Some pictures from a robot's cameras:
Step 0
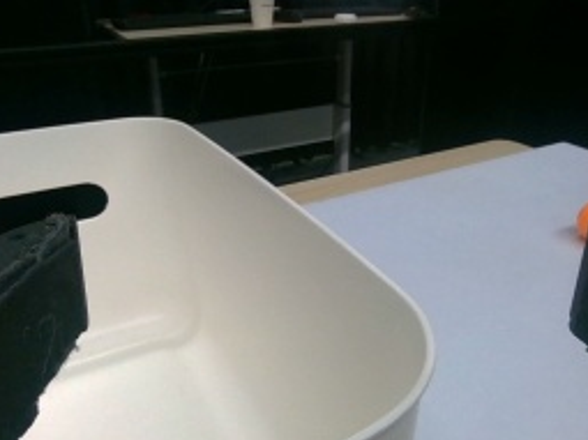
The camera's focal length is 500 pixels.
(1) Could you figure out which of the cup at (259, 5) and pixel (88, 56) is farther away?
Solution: the cup at (259, 5)
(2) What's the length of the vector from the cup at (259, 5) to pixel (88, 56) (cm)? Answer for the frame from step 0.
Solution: 58.2cm
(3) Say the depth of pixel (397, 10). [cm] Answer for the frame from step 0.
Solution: 166.7cm
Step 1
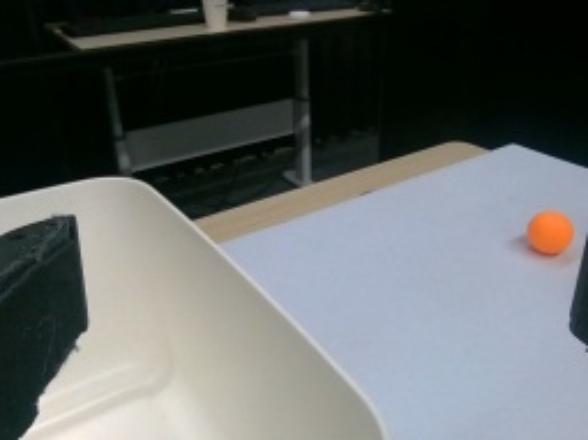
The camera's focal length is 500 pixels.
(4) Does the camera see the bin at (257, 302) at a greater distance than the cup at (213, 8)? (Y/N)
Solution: N
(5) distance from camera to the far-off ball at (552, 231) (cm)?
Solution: 47.4cm
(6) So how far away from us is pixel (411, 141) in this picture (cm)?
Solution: 156.6cm
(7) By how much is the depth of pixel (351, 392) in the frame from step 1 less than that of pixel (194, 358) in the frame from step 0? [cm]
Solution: 16.7cm
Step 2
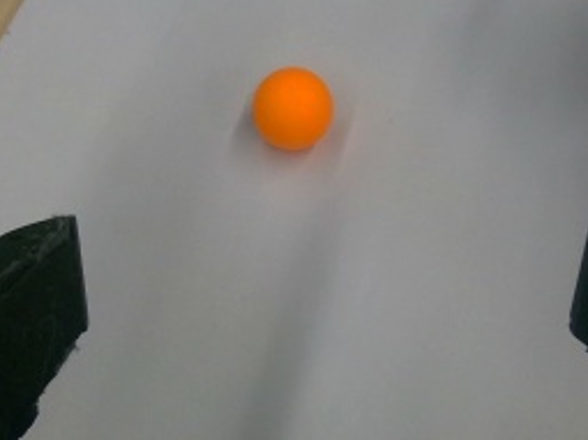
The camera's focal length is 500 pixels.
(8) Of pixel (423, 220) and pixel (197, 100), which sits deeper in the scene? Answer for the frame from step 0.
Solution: pixel (197, 100)
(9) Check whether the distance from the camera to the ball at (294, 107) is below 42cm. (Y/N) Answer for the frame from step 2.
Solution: Y
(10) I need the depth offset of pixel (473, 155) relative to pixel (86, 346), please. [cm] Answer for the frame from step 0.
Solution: 39.0cm
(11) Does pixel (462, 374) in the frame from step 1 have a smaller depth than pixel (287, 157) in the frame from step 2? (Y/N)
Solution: N
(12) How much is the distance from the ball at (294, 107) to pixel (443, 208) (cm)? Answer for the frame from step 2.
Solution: 8.9cm
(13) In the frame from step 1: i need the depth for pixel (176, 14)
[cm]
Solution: 162.8cm
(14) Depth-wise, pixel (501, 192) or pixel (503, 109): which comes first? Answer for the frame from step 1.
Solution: pixel (501, 192)
